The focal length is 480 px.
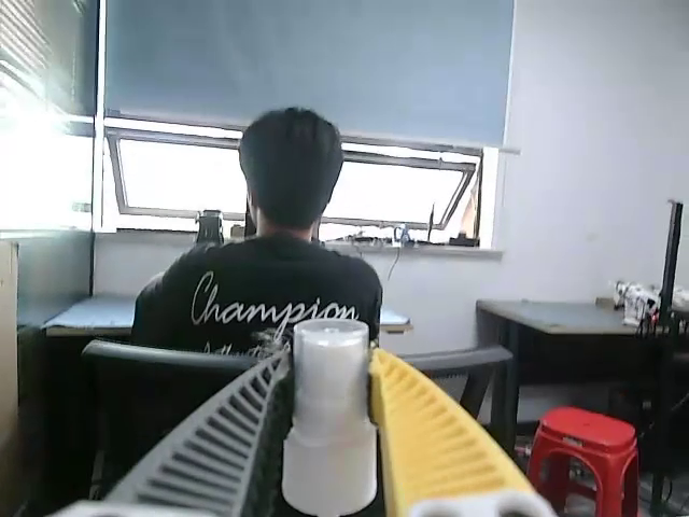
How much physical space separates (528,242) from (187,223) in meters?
1.516

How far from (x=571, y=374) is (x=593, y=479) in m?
0.655

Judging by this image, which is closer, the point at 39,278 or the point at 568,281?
the point at 39,278

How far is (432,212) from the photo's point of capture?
2.210 metres

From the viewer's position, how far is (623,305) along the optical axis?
208.0 centimetres

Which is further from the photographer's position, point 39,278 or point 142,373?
point 39,278

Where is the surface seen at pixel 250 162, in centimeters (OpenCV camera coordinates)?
(-17.8, -18.3, 90.9)

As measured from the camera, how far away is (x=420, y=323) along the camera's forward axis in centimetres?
220.6

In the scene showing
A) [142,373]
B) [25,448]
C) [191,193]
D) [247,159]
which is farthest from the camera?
[191,193]

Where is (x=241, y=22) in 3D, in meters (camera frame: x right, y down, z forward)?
(-0.385, -0.882, 1.811)

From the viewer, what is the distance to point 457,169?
7.250ft

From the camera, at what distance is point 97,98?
174.5cm

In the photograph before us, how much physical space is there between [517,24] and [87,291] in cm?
212.3

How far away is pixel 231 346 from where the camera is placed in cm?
83.1

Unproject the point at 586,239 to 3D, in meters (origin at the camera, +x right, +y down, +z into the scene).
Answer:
(1.137, -0.096, 2.305)

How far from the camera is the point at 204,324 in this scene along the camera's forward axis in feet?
2.773

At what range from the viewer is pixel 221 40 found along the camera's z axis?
1804 mm

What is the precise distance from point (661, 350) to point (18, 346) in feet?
7.041

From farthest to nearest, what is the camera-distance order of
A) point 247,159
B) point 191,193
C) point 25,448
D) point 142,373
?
point 191,193 > point 25,448 > point 247,159 > point 142,373

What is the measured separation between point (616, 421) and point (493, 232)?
36.21 inches

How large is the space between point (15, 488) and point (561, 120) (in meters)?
2.427

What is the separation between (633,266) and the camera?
2.346m

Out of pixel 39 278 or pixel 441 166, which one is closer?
pixel 39 278
